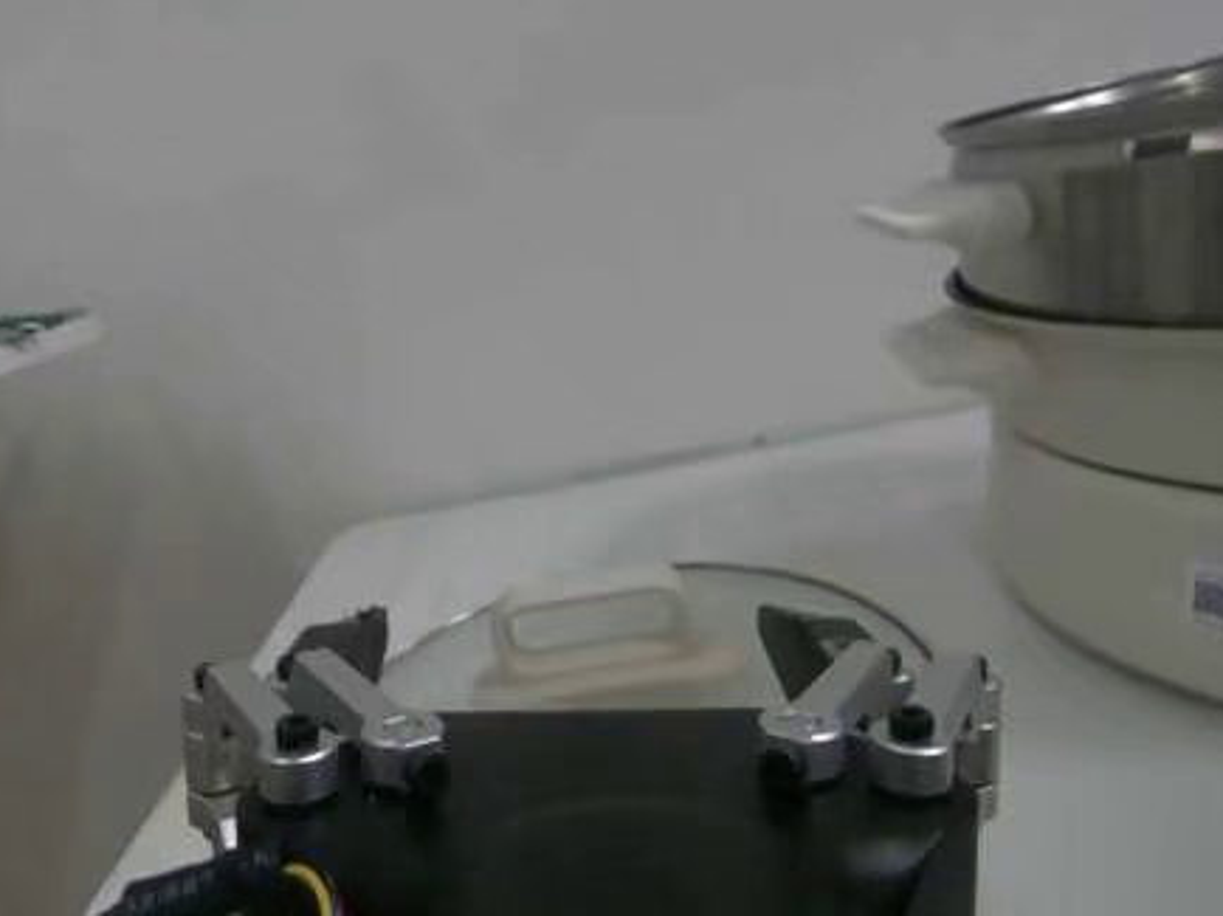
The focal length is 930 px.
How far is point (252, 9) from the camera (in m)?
0.680
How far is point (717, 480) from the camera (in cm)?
67.2
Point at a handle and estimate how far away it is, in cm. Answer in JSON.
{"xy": [973, 215], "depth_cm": 35.3}
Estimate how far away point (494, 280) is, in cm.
71.2
